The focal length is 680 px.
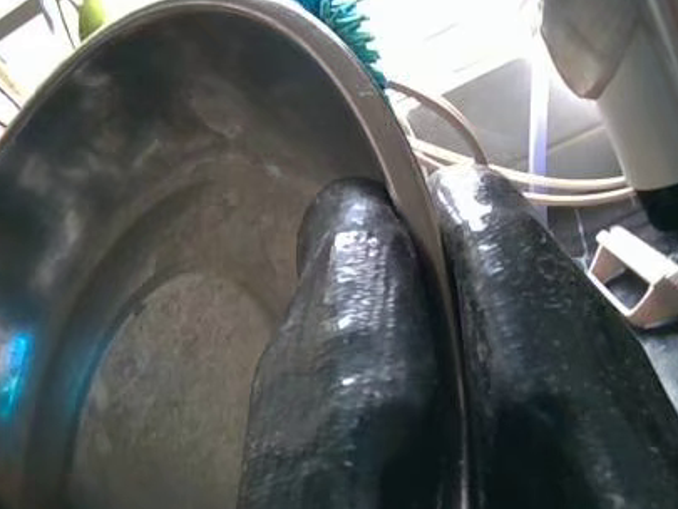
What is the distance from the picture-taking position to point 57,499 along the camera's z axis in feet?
0.635

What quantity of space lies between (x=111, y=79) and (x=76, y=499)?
0.381 feet

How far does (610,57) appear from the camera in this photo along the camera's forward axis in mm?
339

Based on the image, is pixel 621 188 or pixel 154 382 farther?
pixel 621 188

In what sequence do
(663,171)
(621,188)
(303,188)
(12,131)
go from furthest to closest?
(621,188) → (663,171) → (12,131) → (303,188)

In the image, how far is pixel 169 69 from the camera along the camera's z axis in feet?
0.524

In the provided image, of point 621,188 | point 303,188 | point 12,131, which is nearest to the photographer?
point 303,188

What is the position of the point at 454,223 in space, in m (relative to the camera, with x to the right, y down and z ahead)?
(0.014, -0.004, 0.079)

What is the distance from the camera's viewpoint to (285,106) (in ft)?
0.465

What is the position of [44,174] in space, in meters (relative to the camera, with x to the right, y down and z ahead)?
(-0.084, -0.023, 0.190)

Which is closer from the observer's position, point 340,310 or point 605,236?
point 340,310

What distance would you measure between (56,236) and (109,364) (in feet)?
0.135

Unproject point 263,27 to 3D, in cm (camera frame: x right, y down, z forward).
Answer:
(-1.4, -4.1, 12.1)

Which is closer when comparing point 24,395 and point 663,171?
point 24,395

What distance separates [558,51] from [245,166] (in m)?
0.247

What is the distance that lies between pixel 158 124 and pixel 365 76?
0.093m

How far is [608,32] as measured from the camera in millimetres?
334

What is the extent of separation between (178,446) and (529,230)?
0.127 metres

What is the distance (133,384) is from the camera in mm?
189

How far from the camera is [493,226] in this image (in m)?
0.074

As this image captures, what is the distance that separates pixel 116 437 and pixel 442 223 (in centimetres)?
14.1

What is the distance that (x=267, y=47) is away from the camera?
0.128m

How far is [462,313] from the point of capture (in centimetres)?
7.0
